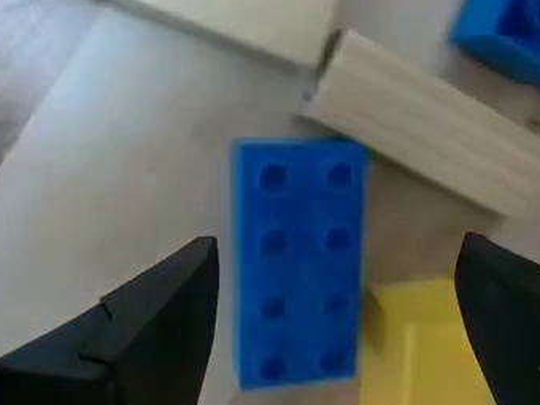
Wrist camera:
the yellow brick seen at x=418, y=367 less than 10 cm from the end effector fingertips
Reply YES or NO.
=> YES
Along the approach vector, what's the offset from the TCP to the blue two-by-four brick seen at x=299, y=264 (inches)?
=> Looks like 0.7 in.
